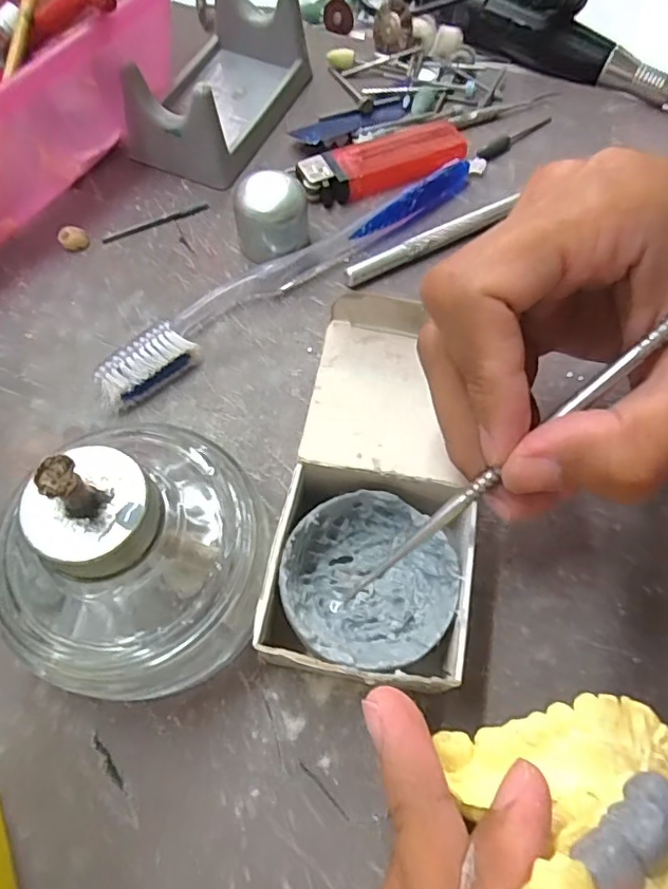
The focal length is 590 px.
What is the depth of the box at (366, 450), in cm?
17.9
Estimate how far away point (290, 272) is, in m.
0.237
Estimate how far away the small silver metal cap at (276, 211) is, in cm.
24.5
